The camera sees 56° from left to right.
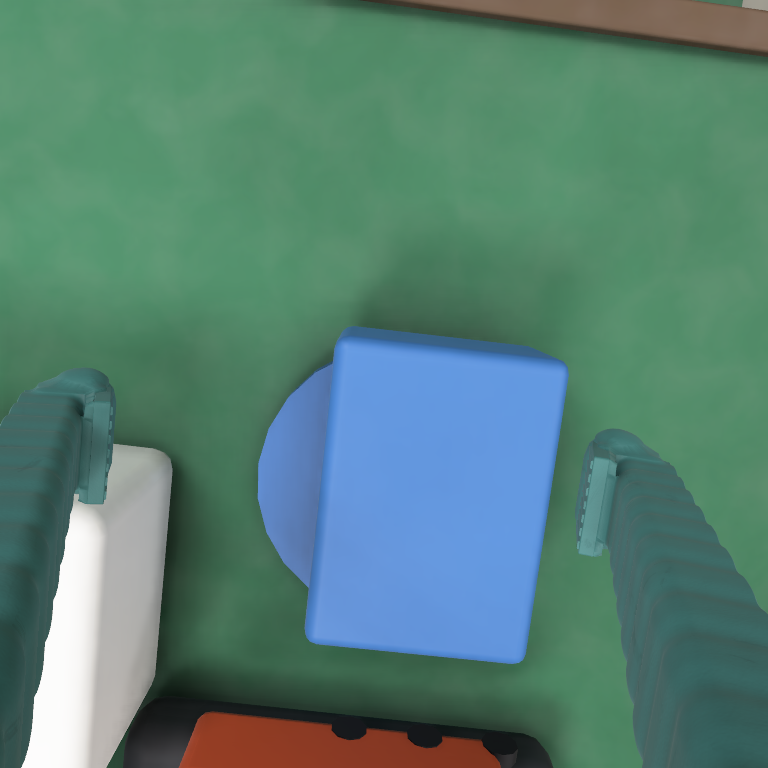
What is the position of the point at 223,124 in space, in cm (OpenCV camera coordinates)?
(-10.6, -17.1, 47.3)

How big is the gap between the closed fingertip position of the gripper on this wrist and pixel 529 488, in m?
0.138

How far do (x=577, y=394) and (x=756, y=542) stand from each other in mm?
173

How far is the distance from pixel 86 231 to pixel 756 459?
19.31 inches

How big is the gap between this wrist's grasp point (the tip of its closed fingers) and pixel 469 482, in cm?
11.7

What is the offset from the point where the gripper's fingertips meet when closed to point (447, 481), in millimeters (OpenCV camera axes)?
(49, 24, 96)

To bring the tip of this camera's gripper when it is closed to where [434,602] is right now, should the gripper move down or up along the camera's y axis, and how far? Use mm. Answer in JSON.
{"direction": "down", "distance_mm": 94}

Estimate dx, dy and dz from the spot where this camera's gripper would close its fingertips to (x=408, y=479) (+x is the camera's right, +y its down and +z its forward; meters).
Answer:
(0.027, 0.023, 0.095)

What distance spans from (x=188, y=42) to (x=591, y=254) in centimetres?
30.0

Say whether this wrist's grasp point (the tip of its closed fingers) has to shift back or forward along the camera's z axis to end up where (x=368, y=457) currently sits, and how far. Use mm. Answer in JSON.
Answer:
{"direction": "forward", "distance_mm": 93}

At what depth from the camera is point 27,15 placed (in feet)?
1.515

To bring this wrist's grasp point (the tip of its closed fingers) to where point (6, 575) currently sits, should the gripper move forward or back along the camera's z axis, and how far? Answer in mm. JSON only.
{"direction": "back", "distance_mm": 184}

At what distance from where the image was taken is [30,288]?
48.7cm

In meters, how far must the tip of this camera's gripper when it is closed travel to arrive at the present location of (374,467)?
0.096

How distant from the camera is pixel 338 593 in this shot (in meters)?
0.406

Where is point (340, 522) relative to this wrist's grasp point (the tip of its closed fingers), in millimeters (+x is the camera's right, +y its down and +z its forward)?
(-11, 48, 98)

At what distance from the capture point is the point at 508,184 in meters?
0.482

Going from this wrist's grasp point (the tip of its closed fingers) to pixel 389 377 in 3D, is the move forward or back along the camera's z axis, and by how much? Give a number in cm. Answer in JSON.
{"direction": "forward", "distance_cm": 8.7}

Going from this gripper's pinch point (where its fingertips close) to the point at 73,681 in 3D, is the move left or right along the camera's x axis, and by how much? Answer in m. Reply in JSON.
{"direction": "left", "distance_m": 0.146}

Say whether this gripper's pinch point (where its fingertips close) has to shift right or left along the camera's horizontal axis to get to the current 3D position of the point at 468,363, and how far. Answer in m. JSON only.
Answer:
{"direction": "right", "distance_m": 0.059}
